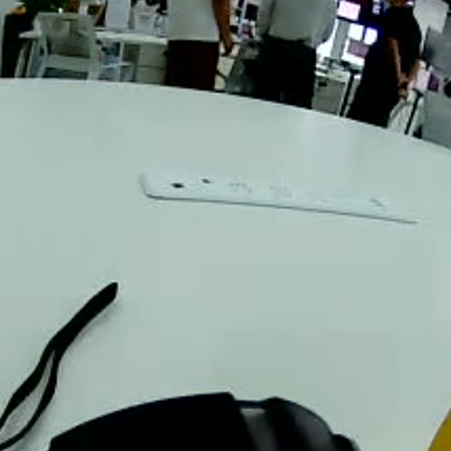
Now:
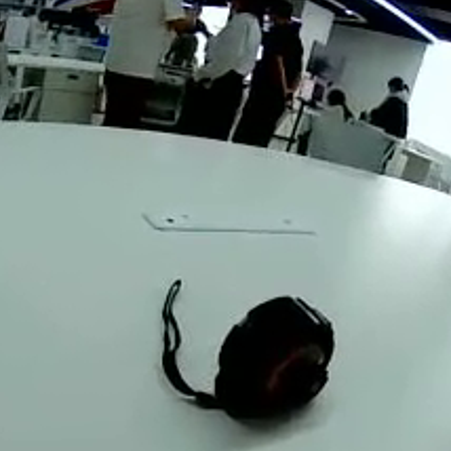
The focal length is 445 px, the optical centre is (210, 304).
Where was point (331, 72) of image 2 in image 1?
[446, 62]
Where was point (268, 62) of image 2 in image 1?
[382, 46]
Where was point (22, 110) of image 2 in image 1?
hidden
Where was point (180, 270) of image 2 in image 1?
[144, 264]
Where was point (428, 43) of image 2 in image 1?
out of view
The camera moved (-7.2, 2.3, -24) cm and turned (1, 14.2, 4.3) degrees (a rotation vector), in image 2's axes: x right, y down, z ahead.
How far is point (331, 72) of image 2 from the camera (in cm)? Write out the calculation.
Same point in image 1: (446, 62)
Lens distortion: too large to triangulate
Depth by eye: about 495.8 cm
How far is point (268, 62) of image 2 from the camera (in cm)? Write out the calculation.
Same point in image 1: (382, 46)
Lens distortion: too large to triangulate
Depth by eye: about 299.8 cm
